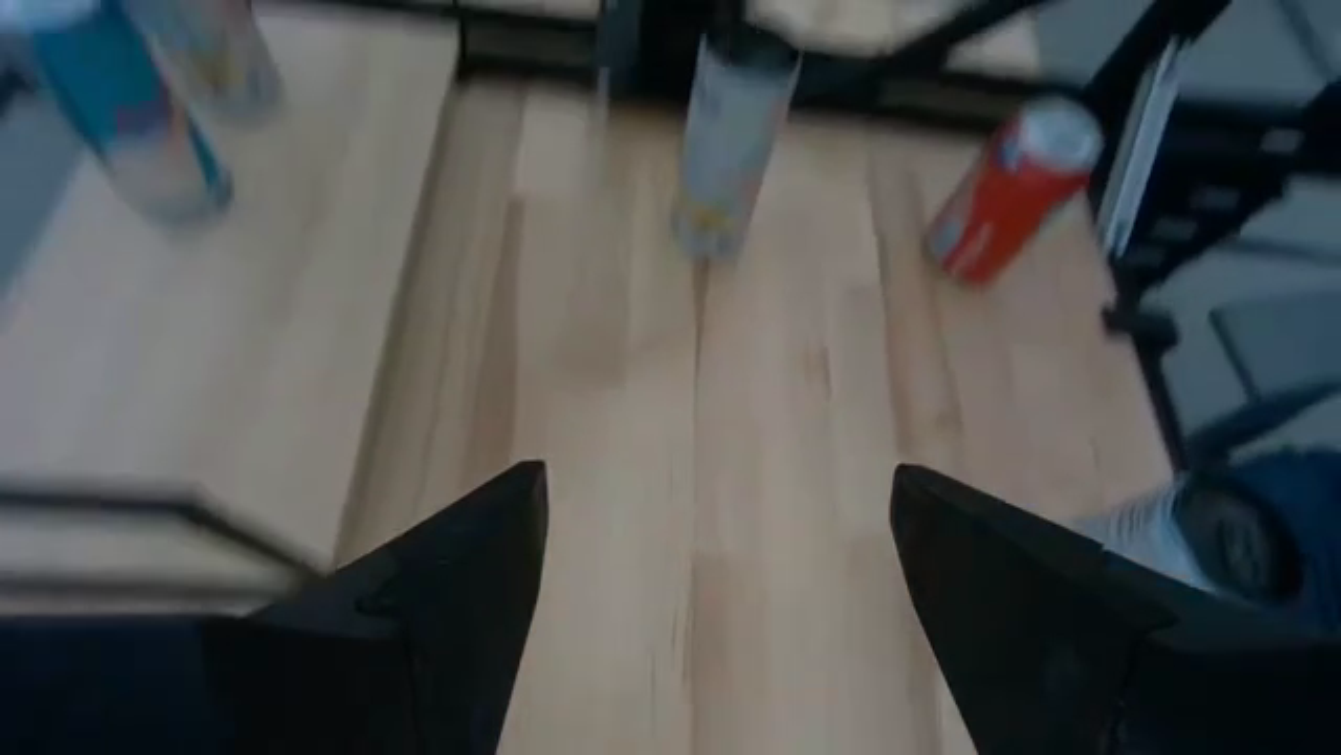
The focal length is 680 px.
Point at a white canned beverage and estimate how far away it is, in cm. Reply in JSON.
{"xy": [746, 70], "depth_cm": 36.0}
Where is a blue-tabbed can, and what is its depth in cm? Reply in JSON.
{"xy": [122, 108], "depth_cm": 32.7}
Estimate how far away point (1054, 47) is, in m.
0.655
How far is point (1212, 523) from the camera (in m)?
0.277
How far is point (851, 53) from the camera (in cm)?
59.1
